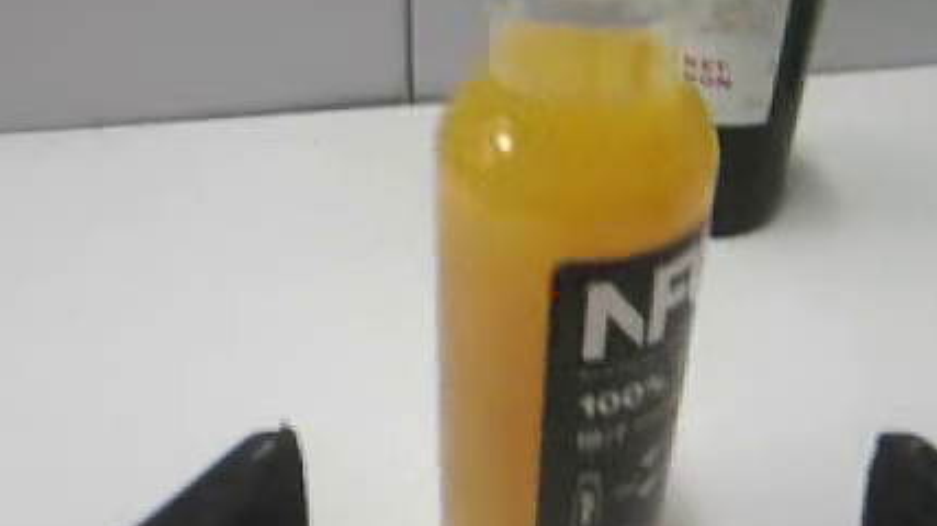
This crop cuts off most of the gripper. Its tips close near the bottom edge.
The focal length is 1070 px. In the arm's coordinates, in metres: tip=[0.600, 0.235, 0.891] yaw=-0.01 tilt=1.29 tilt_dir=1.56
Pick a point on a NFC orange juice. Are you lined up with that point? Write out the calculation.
NFC orange juice: at (576, 325)
Where the gripper would land if lowered vertically: below the image
Error right in the image ≈ -0.001 m
Error up in the image ≈ 0.074 m
Image right, in the arm's axes = (cos(yaw), sin(yaw)) = (cos(-0.01), sin(-0.01)) = (1.000, -0.010)
Image up, in the arm's axes = (-sin(yaw), cos(yaw)) = (0.010, 1.000)
Move = error right × image right + error up × image up = -0.001 × (1.000, -0.010) + 0.074 × (0.010, 1.000) = (0.000, 0.074) m
New position = tip + move = (0.600, 0.235) + (0.000, 0.074) = (0.600, 0.309) m
Distance to move = √(0.000² + 0.074²) = 0.074 m
Lined up (within 0.02 m)? 0.074 ≥ 0.02, so no
